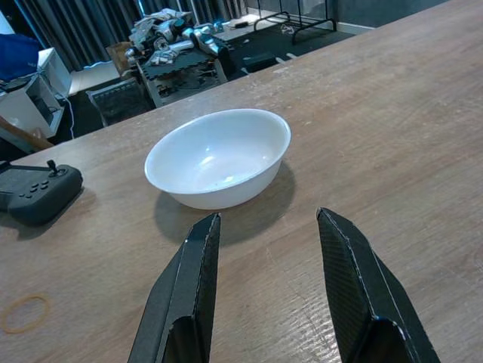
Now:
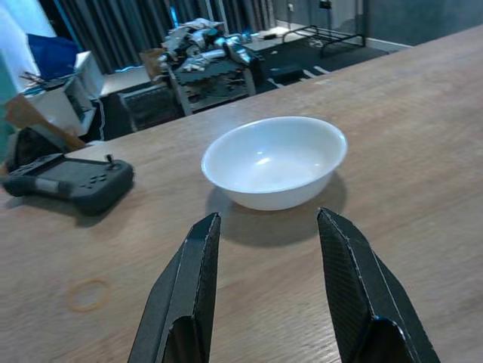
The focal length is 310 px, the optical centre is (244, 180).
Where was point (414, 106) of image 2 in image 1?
[368, 91]
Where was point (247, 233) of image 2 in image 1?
hidden
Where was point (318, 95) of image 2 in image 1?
[275, 84]
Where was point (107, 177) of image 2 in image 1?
[49, 184]
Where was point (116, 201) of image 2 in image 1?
[63, 209]
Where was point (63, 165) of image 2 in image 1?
[6, 173]
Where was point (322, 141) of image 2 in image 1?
[270, 132]
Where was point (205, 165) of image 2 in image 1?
[147, 167]
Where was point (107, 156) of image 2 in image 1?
[48, 162]
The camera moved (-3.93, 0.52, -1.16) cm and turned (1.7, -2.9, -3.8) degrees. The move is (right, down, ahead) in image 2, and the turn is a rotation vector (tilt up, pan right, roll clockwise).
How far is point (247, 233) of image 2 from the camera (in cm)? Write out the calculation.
Match in image 1: hidden, so can't triangulate
Depth by eye ≈ 30.2 cm
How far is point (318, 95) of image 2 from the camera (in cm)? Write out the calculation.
Match in image 1: (275, 84)
Lens distortion: small
With the camera's turn undone = (275, 84) rotated by (-1.7, 2.9, 3.8) degrees = (297, 96)
Disparity in x = 297 - 318 = -21 px
Pixels from centre = 297 - 244 = 53 px
Depth = (focal length * move right - pixels from centre * move ahead) / disparity = (310 * (-3.93) - 53 * (-1.16)) / (-21) = (-1218.3 - (-61.48)) / (-21) = -1156.82 / (-21) = 55.1 cm
